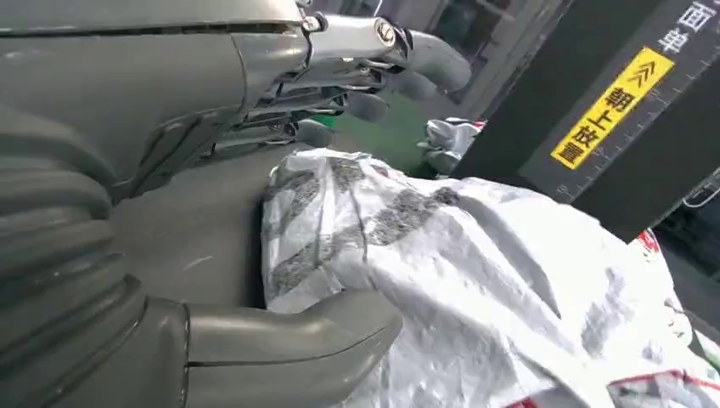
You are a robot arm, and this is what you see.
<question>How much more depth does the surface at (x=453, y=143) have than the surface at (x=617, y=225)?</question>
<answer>~11.7 cm</answer>
